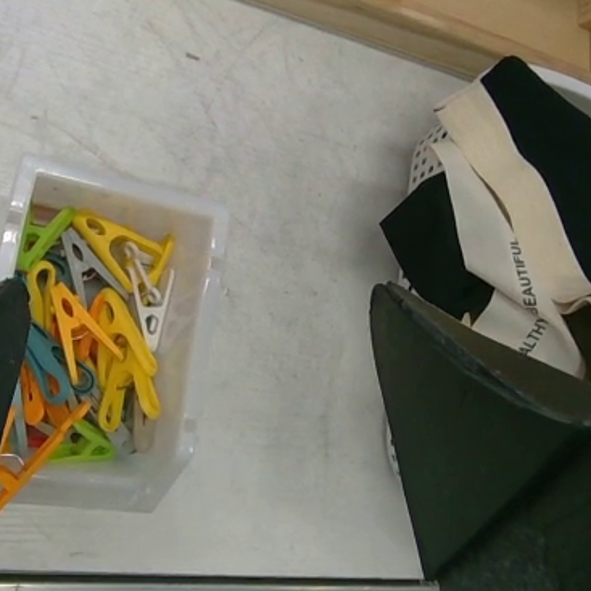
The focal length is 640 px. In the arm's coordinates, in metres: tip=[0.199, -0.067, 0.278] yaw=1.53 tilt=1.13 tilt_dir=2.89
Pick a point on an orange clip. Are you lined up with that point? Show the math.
Orange clip: at (71, 314)
Spot straight below the gripper: (57, 322)
Error right in the image ≈ 0.009 m
Error up in the image ≈ 0.005 m
Image right, in the arm's axes = (cos(yaw), sin(yaw)) = (cos(1.53), sin(1.53)) = (0.041, 0.999)
Image up, in the arm's axes = (-sin(yaw), cos(yaw)) = (-0.999, 0.041)
Move = error right · image right + error up · image up = 0.009 · (0.041, 0.999) + 0.005 · (-0.999, 0.041) = (-0.005, 0.009) m
Goal = tip + move = (0.199, -0.067) + (-0.005, 0.009) = (0.194, -0.058) m
Distance to move = √((-0.005)² + 0.009²) = 0.010 m
Lined up (within 0.02 m)? 0.010 < 0.02, so yes
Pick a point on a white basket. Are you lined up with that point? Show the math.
White basket: at (132, 483)
Spot straight below the gripper: (57, 322)
Error right in the image ≈ 0.048 m
Error up in the image ≈ -0.087 m
Image right, in the arm's axes = (cos(yaw), sin(yaw)) = (cos(1.53), sin(1.53)) = (0.041, 0.999)
Image up, in the arm's axes = (-sin(yaw), cos(yaw)) = (-0.999, 0.041)
Move = error right · image right + error up · image up = 0.048 · (0.041, 0.999) + (-0.087) · (-0.999, 0.041) = (0.089, 0.044) m
Goal = tip + move = (0.199, -0.067) + (0.089, 0.044) = (0.288, -0.023) m
Distance to move = √(0.089² + 0.044²) = 0.099 m
Lined up (within 0.02 m)? 0.099 ≥ 0.02, so no
